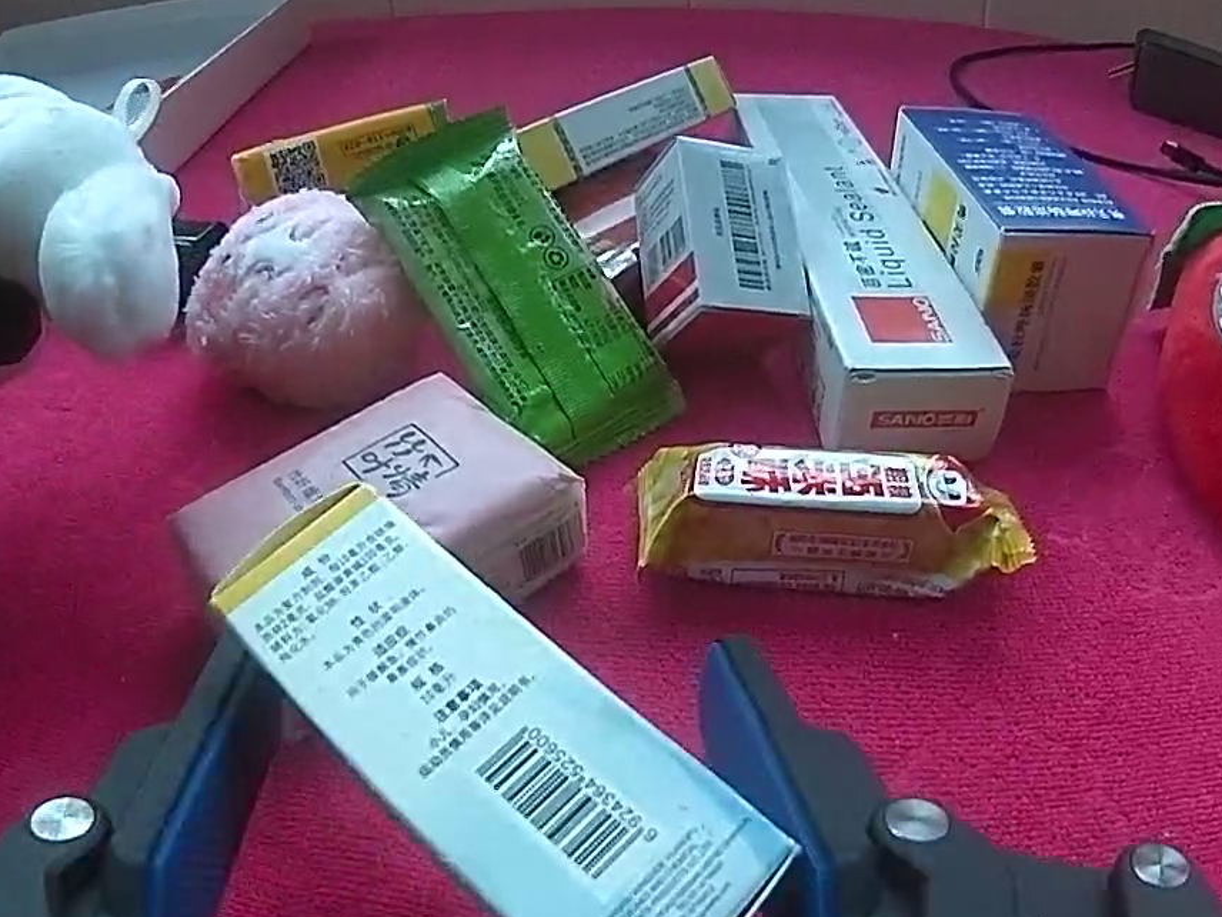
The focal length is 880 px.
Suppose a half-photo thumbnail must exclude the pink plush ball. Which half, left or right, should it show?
right
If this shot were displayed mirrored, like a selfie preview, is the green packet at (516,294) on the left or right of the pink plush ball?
left
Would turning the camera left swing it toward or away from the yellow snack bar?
away from
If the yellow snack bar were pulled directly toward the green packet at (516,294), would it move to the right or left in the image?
left
